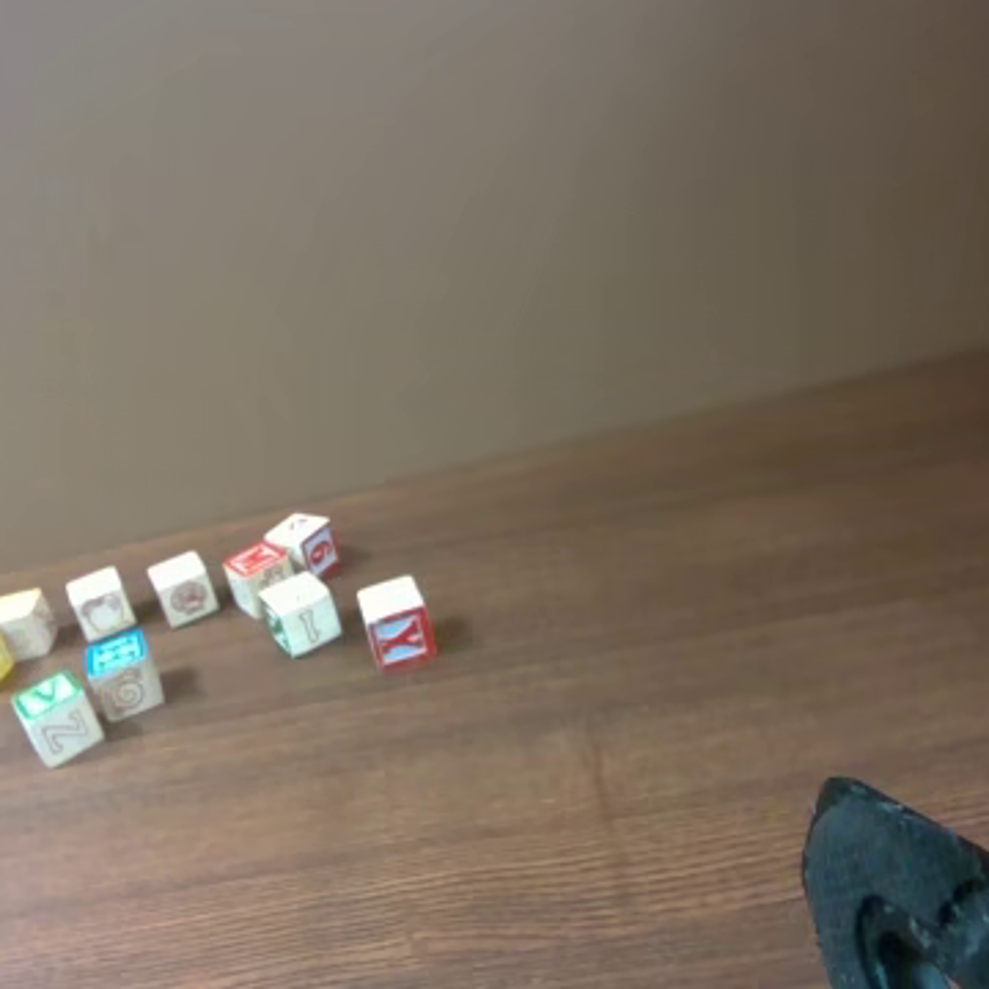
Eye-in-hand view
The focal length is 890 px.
Along the approach vector, what's the offset from the TCP to the pale wooden red-bordered cube at (394, 608)? (Unit: cm) Tell me briefly.
About 29.9 centimeters.
side-to-side offset of the pale wooden red-bordered cube at (394, 608) from fingertips
(Unit: cm) Tell me briefly.
For the pale wooden red-bordered cube at (394, 608): 0.7 centimeters right.
